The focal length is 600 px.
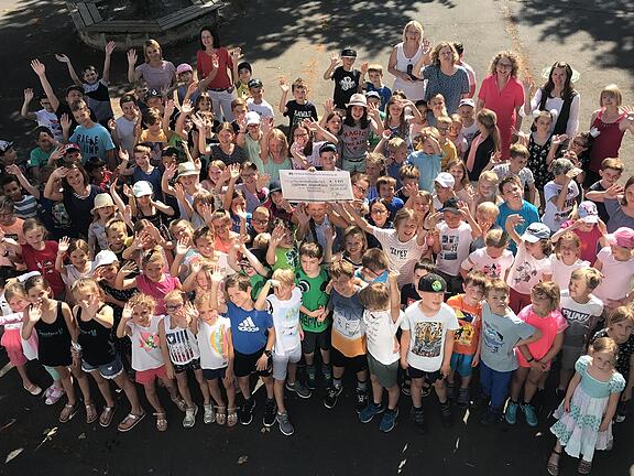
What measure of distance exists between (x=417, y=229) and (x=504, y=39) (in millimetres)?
9342

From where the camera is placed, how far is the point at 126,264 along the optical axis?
6.01 m

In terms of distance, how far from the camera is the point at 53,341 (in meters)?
5.62

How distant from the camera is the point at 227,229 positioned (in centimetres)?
613

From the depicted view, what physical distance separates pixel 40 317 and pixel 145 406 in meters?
1.43

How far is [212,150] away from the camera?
7897mm

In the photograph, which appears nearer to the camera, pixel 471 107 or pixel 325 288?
pixel 325 288

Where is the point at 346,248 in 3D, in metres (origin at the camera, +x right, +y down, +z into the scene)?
(0.29, 0.10, 5.90)

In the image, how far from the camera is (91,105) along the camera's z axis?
944cm

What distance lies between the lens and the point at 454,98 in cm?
884

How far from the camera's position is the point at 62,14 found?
17.4m

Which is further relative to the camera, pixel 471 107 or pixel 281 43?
pixel 281 43

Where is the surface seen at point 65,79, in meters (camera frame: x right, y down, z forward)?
(-5.71, -3.58, 13.56)

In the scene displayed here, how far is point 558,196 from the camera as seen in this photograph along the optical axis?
262 inches

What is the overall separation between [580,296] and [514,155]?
2.14 metres

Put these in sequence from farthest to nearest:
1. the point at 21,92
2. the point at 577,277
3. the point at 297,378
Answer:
the point at 21,92 → the point at 297,378 → the point at 577,277

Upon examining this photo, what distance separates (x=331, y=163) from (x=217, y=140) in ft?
6.94

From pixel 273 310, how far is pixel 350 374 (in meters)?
1.39

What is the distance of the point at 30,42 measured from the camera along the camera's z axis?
15.8 m

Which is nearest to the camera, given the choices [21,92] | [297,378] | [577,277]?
[577,277]

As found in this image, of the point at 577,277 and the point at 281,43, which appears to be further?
the point at 281,43

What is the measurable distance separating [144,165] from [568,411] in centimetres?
538

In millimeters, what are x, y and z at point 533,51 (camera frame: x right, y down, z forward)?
(4672, -4031, 13046)
